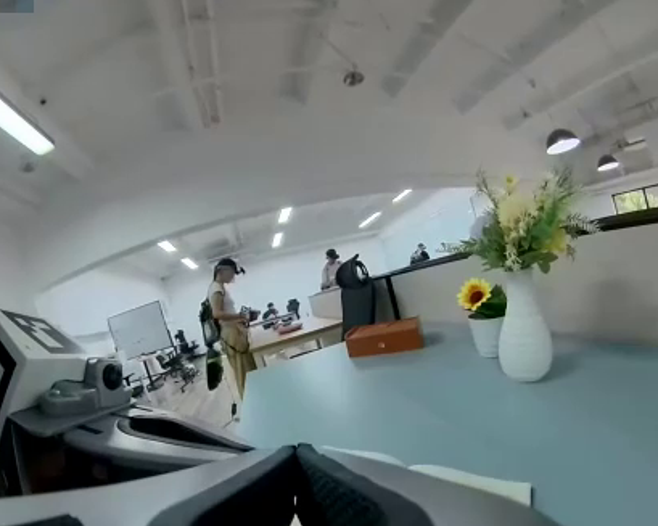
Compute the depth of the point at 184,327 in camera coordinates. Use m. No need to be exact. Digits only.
4.5
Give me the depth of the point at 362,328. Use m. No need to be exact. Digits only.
0.9
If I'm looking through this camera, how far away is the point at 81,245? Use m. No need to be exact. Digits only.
2.0
